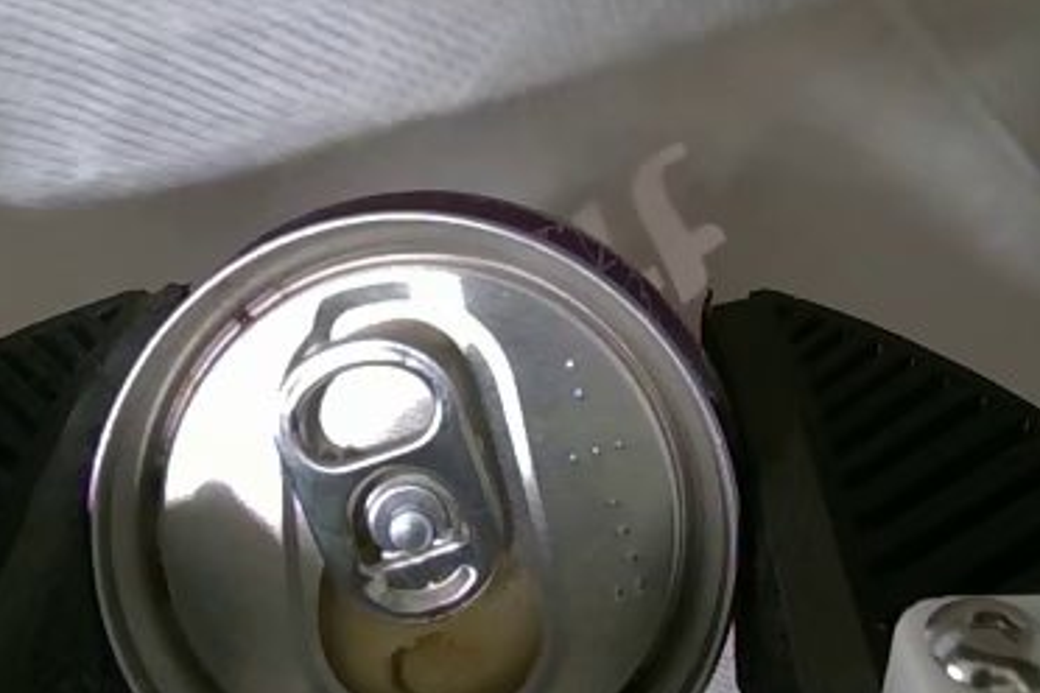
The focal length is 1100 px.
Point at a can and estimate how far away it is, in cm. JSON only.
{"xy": [417, 493], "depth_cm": 8.9}
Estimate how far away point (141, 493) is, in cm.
9.3
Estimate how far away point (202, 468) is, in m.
0.093
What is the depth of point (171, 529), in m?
0.094
